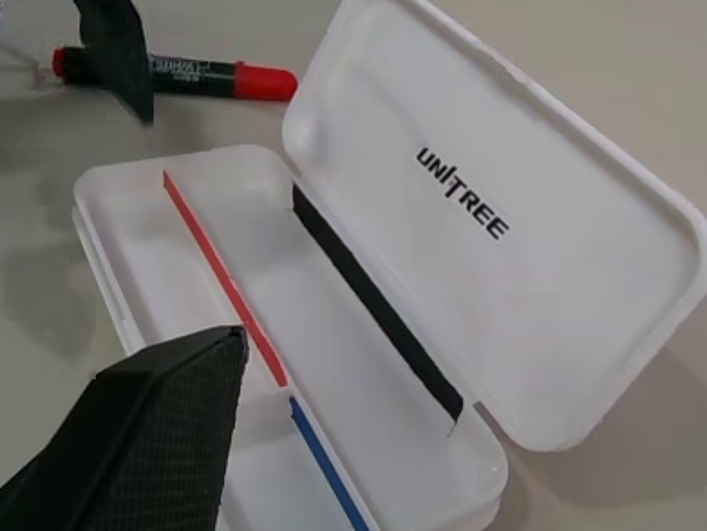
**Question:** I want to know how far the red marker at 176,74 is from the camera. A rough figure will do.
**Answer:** ~40 centimeters

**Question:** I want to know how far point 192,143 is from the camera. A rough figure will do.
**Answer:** ~38 centimeters

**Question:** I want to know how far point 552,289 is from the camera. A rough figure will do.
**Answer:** ~23 centimeters

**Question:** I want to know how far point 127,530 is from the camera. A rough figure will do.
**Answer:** ~7 centimeters

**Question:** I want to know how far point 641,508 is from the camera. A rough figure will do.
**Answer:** ~22 centimeters

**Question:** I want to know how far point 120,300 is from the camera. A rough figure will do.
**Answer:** ~26 centimeters

